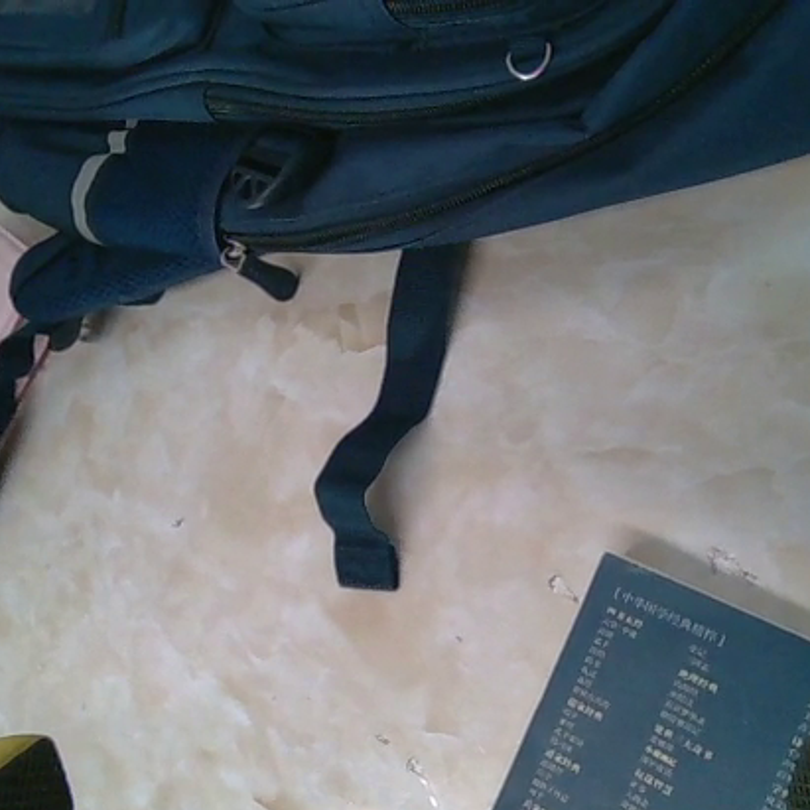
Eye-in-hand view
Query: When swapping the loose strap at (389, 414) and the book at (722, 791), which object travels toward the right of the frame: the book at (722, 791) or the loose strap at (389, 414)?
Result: the loose strap
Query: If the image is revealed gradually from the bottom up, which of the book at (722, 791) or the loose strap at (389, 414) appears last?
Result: the loose strap
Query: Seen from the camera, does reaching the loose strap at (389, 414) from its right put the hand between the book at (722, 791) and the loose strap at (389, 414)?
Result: yes
